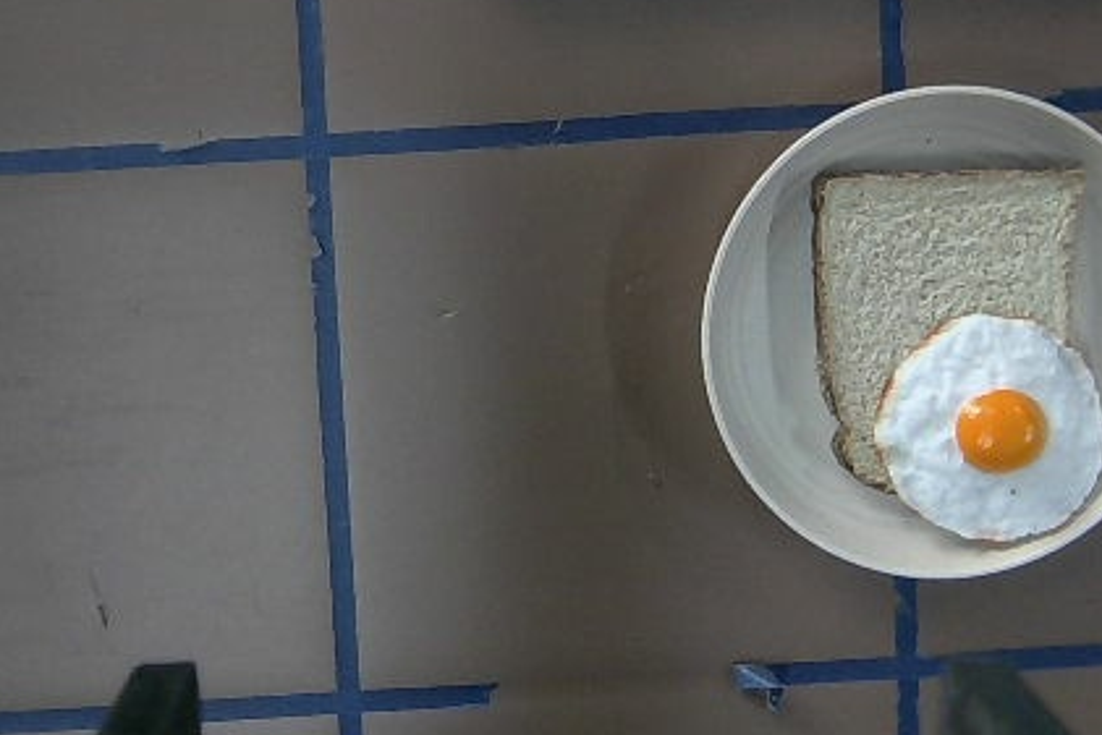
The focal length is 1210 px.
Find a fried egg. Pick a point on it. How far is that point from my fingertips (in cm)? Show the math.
Where the fingertips would meet: at (559, 693), depth ≈ 16.0 cm
Fried egg: at (990, 417), depth ≈ 48.2 cm
Ahead = object depth - fingertip depth = 48.2 - 16.0 = 32.2 cm
Right of the fingertips ≈ 19.6 cm
Down from the fingertips ≈ 0.6 cm
Distance = sqrt(ahead^2 + right^2 + down^2) = sqrt(32.2^2 + 19.6^2 + 0.6^2) = 37.7 cm
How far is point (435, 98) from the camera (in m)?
0.505
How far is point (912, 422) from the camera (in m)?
0.490
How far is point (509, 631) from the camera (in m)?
0.522
